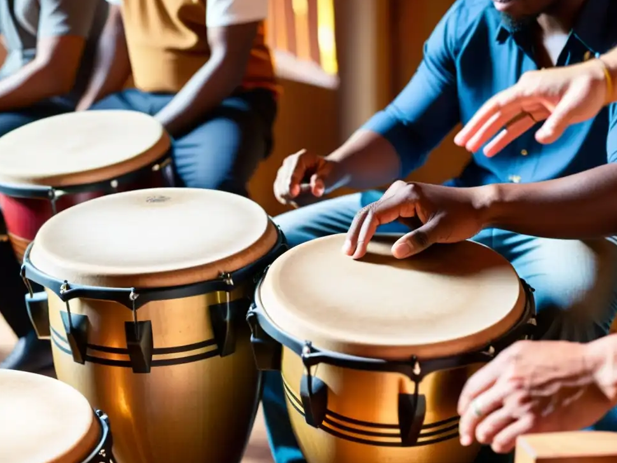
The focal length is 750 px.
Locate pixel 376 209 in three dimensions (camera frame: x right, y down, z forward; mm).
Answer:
(106, -34, 1156)

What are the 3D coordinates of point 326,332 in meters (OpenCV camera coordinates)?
(0.02, 0.13, 0.95)

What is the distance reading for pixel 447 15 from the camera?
63.2 inches

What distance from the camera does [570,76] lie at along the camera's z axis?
1.06 metres

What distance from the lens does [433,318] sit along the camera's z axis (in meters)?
0.98

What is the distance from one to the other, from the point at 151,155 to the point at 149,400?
1.87 feet

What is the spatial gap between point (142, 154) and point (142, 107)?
67 centimetres

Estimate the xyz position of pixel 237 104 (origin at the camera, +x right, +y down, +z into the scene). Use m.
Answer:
(-0.19, -0.35, 2.04)

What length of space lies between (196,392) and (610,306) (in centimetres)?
69

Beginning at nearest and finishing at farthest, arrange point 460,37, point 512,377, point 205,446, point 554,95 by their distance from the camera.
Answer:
point 512,377
point 554,95
point 205,446
point 460,37

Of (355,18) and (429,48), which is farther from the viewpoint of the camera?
(355,18)

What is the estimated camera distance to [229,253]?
1.15 metres

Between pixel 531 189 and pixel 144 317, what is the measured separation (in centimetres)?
65

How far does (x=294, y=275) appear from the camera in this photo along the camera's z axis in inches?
43.5

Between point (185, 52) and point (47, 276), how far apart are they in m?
1.14

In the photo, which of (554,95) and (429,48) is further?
(429,48)

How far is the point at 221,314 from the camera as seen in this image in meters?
1.15

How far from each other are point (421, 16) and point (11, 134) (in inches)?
44.2

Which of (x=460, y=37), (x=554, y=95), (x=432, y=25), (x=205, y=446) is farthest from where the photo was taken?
(x=432, y=25)

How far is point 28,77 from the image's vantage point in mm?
2203

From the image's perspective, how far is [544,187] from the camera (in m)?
1.24

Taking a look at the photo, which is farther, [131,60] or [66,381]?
[131,60]

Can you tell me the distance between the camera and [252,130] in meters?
1.99
